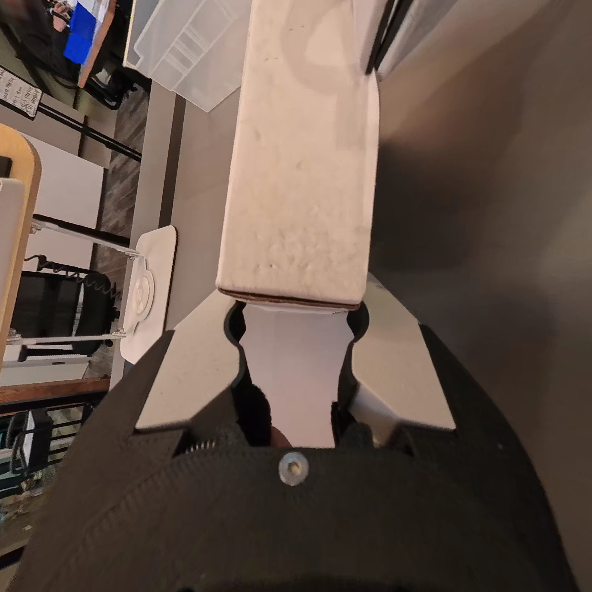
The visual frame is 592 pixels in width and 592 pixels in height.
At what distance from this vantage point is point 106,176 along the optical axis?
395.6 cm

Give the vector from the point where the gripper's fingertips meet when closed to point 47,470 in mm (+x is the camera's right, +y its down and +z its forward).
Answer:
(-3712, 2634, 3565)

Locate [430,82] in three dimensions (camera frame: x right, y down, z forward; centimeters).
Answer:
(8.9, -14.1, 16.4)

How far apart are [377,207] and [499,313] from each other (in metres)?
0.099

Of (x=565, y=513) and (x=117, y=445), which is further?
(x=565, y=513)

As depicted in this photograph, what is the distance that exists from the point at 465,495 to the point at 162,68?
0.432m

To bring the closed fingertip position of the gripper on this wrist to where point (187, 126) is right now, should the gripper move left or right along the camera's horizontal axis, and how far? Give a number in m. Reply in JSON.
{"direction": "left", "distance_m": 0.175}

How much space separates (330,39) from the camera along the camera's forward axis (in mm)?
90

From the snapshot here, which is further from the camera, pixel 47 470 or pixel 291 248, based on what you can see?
pixel 47 470

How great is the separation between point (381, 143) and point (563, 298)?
14.5 centimetres

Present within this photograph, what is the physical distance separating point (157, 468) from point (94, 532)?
0.039ft

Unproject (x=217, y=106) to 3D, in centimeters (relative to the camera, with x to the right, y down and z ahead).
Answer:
(-11.0, -26.5, 34.8)

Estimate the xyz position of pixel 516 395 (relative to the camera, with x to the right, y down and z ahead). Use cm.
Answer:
(10.6, 4.8, 11.9)

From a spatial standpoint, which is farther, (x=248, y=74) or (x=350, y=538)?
(x=248, y=74)

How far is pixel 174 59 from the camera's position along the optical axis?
0.277 m

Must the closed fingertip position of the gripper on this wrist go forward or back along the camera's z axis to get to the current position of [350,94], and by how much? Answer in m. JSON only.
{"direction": "back", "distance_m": 0.064}

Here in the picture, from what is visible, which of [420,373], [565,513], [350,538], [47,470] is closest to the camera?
[350,538]

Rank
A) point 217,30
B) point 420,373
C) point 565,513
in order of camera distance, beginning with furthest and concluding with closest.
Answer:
point 217,30
point 565,513
point 420,373

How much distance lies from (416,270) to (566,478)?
11.4cm

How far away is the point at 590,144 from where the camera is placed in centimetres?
11.4

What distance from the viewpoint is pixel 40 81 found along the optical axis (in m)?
4.059

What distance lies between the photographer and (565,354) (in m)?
0.111

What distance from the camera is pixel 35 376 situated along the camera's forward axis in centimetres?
289.0

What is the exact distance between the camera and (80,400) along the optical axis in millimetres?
1507

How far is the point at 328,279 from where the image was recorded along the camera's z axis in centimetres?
8.4

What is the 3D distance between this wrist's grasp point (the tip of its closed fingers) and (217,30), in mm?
278
